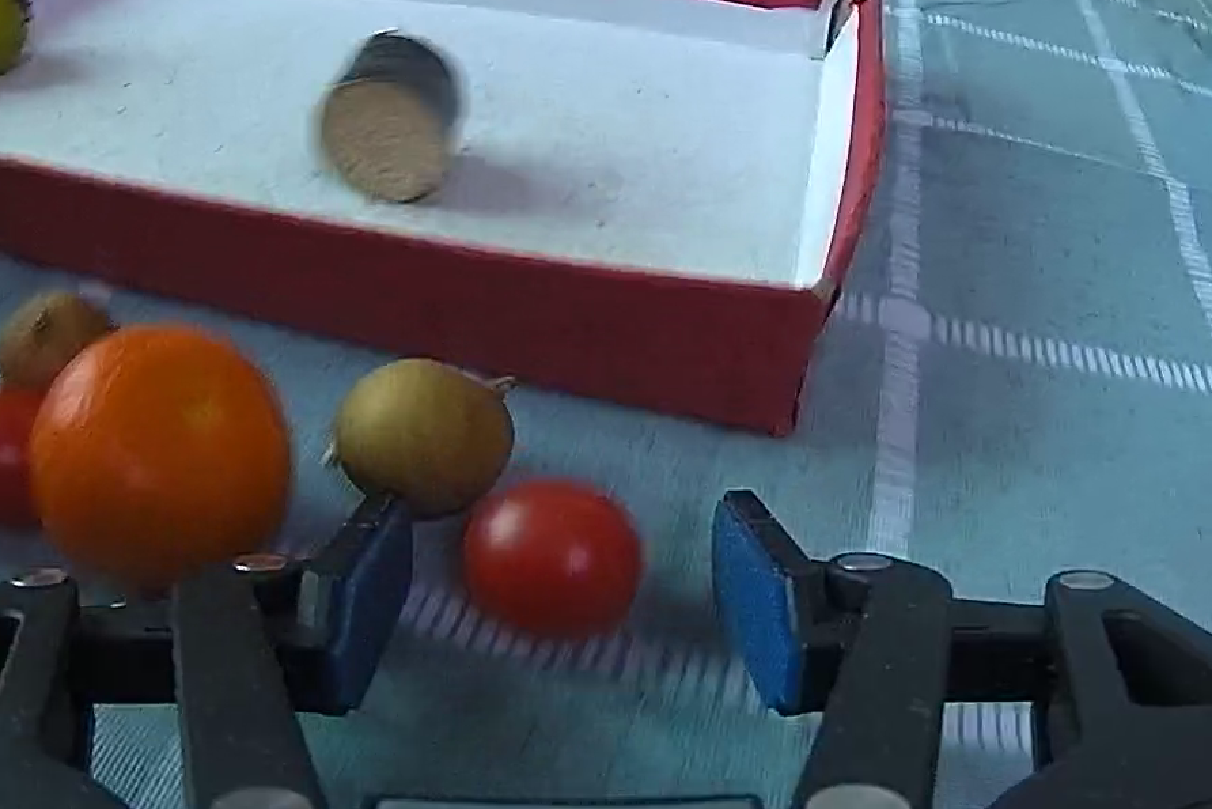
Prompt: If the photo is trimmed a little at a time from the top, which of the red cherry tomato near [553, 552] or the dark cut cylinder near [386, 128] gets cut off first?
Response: the dark cut cylinder

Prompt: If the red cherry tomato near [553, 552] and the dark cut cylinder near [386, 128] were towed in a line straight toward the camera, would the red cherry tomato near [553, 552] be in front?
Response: yes

